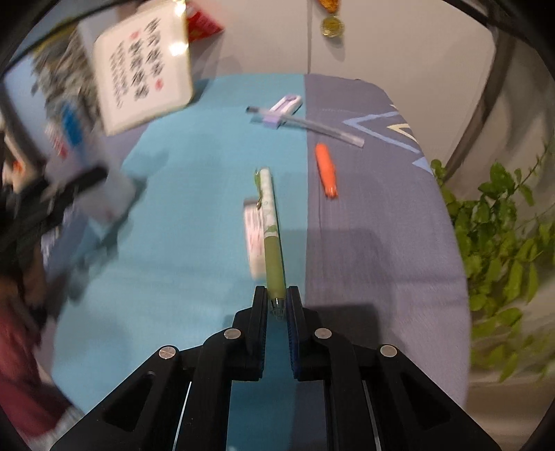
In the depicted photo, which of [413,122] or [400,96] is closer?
[400,96]

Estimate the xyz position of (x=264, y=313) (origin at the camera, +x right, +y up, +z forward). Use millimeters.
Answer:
(-5, -35, 95)

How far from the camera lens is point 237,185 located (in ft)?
0.634

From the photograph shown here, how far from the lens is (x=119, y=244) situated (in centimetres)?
16.6

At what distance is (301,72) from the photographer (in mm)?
466

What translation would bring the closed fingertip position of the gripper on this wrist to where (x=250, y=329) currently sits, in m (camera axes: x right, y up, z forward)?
(-0.011, -0.002, -0.047)

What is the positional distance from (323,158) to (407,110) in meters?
0.540

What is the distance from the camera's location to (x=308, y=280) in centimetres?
14.4

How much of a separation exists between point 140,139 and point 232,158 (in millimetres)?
185

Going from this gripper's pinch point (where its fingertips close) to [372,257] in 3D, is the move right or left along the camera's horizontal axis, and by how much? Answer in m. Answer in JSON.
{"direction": "right", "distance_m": 0.073}

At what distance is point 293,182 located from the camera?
19.1 centimetres

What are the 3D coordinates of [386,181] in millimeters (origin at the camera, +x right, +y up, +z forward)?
(112, 55, 189)

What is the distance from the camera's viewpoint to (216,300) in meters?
0.139

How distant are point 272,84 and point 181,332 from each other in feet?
1.292

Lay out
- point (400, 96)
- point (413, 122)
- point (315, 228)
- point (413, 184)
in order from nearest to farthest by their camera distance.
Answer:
point (315, 228) → point (413, 184) → point (400, 96) → point (413, 122)

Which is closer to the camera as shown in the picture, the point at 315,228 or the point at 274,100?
the point at 315,228

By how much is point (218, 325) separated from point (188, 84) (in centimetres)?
35.7

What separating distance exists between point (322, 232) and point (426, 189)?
0.135m

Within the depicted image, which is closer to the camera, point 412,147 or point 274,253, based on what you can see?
point 274,253

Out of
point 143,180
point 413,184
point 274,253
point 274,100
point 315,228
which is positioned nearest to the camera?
point 274,253

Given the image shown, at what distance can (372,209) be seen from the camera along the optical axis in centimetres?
17.3

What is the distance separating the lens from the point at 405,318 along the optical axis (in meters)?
0.124

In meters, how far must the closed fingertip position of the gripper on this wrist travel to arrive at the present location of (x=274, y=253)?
0.028

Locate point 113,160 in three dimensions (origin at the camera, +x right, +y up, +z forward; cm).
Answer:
(-16.2, 7.6, 15.8)

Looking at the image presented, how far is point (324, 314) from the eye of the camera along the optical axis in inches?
5.18

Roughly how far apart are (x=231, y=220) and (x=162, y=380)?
137 mm

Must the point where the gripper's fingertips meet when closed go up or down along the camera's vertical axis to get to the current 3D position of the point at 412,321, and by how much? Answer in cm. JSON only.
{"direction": "down", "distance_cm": 2.4}
